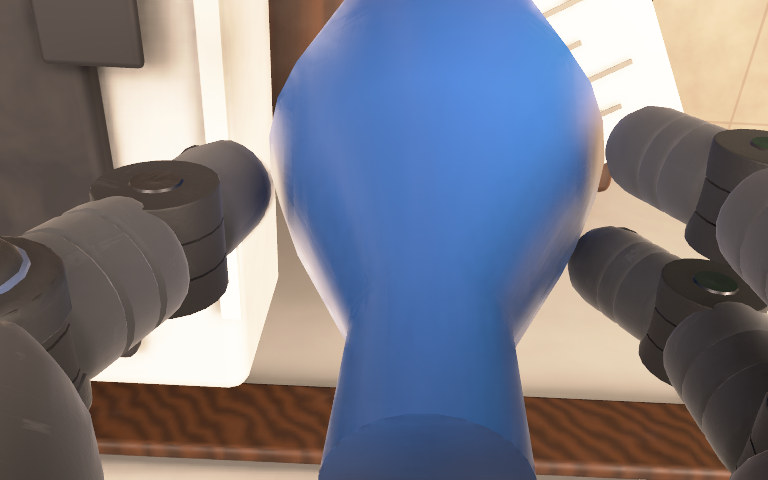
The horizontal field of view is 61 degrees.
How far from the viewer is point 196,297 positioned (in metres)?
0.13

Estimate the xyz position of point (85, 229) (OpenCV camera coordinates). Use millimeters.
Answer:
(-49, -2, 107)

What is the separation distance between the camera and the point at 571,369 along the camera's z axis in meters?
0.80

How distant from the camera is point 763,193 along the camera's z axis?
0.11m

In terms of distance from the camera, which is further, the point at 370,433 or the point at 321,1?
the point at 321,1

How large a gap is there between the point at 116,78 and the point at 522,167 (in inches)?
14.50

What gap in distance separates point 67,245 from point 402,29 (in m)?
0.08

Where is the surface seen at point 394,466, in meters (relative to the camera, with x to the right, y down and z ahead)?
(0.001, 0.026, 0.075)

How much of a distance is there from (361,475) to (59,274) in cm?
5.4

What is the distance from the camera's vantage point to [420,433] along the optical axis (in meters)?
0.07

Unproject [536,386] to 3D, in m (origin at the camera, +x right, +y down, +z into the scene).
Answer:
(0.180, 0.173, 0.766)

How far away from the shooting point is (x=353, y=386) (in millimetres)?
80

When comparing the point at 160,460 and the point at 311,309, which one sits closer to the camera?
the point at 160,460

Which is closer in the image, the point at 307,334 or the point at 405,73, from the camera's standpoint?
the point at 405,73

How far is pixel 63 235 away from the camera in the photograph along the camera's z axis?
0.11 m

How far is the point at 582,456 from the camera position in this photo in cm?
64.2

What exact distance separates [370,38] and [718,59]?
4.550 ft

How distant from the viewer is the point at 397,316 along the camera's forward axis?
8.8 cm

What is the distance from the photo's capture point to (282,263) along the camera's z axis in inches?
38.65

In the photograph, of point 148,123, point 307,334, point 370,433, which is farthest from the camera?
point 307,334

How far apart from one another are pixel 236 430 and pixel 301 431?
0.213 feet

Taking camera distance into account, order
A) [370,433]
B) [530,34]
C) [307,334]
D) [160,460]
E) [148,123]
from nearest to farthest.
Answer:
[370,433] < [530,34] < [148,123] < [160,460] < [307,334]

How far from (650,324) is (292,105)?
0.304 feet
